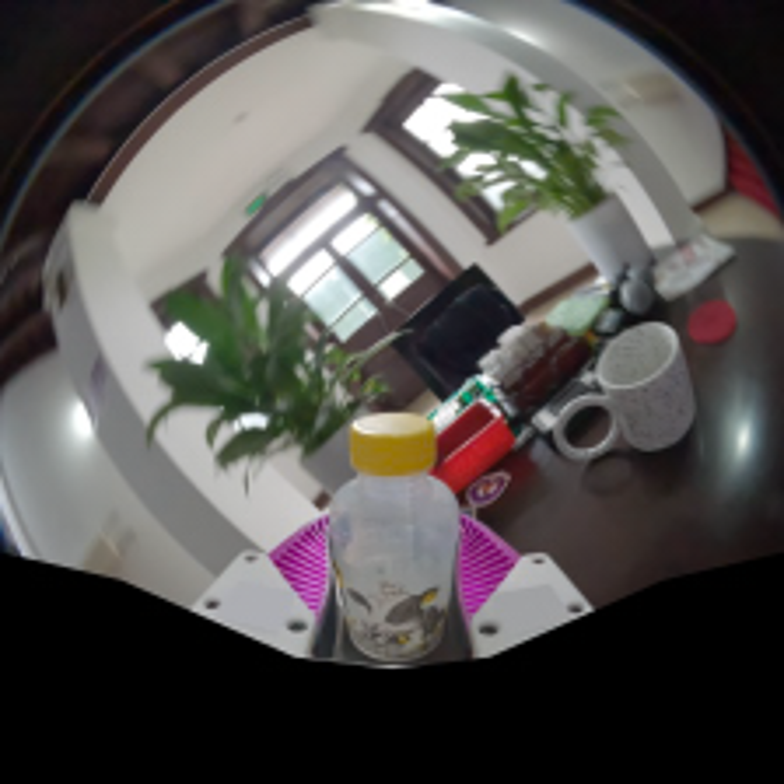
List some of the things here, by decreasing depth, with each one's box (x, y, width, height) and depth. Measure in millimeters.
1. black monitor: [392, 266, 133, 133]; 941 mm
2. red box: [430, 399, 84, 95]; 375 mm
3. round purple sticker: [466, 472, 45, 36]; 358 mm

